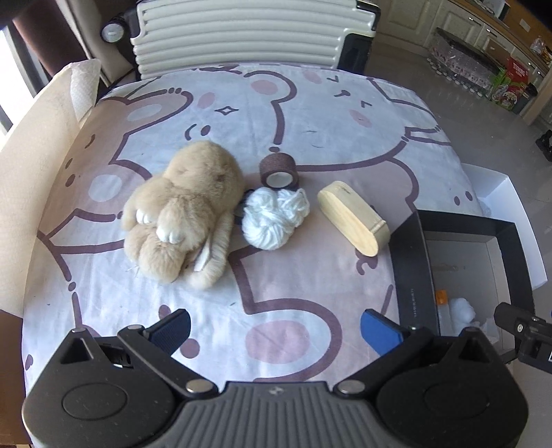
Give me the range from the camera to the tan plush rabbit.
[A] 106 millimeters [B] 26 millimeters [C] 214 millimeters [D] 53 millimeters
C
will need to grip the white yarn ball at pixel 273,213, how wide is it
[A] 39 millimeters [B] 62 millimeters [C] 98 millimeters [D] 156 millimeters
B
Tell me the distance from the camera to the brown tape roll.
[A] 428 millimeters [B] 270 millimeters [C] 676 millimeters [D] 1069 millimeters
B
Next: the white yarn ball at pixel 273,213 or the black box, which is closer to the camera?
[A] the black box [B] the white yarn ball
B
